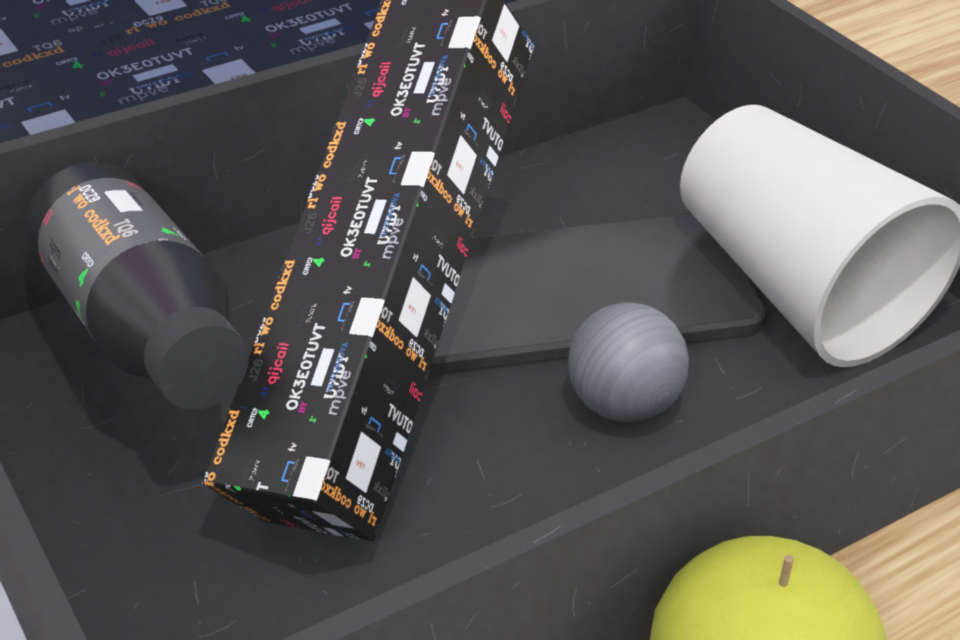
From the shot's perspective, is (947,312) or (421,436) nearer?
(421,436)

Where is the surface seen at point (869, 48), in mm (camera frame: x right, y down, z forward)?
(202, -140, 734)

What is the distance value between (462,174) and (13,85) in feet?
6.850

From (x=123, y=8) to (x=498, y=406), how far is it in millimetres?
2267

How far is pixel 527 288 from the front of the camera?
559mm

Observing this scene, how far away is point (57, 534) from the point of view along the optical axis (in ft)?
1.536

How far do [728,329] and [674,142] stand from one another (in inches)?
5.51

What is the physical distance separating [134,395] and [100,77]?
2.011 m

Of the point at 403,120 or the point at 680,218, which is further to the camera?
the point at 680,218

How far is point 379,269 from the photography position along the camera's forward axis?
17.80 inches

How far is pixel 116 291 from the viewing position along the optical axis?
45.4 cm

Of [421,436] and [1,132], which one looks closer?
[421,436]

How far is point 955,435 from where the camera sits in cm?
47.0

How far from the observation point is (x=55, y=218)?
0.495 meters

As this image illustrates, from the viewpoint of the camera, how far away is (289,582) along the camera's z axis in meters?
0.454

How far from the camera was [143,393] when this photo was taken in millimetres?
521

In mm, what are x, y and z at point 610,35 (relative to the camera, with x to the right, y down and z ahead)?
(59, -128, 638)
